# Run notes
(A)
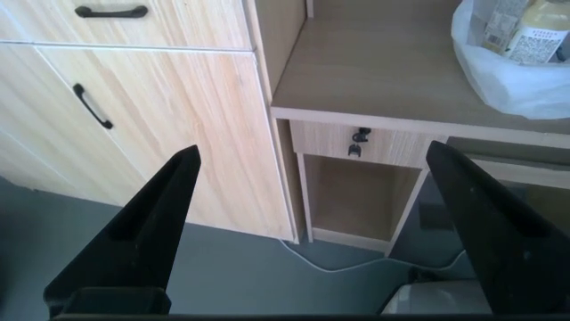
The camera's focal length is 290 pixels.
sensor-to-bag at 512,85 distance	41.6 cm.
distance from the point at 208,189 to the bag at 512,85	66.8 cm.
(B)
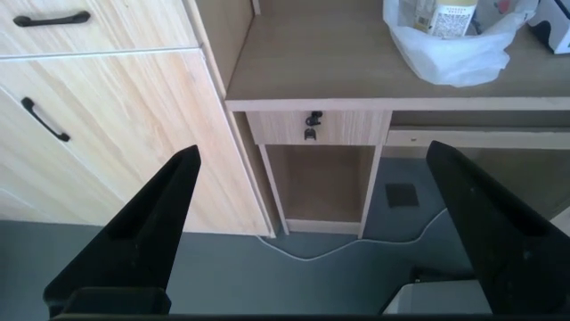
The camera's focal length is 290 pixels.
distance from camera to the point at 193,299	95.8 cm.
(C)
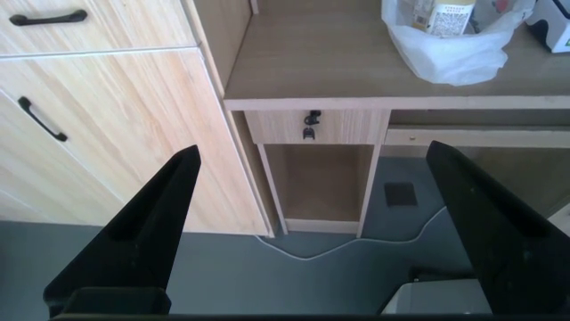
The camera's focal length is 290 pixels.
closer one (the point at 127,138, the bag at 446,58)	The bag at 446,58.
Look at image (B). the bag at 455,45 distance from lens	44.9 cm.
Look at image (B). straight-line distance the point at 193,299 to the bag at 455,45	97.2 cm.
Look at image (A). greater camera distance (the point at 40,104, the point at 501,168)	The point at 40,104.
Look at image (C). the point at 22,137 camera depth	66.9 cm.
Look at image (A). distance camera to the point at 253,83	47.5 cm.
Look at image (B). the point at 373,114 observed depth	53.0 cm.
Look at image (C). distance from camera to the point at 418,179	110.6 cm.
